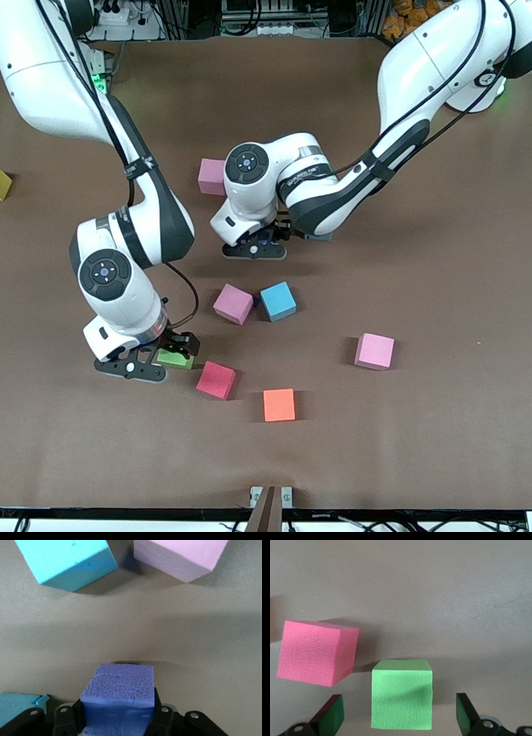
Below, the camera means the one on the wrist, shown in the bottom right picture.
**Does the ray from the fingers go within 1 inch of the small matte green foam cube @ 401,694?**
Yes.

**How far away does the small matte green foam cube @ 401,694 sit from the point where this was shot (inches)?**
7.5

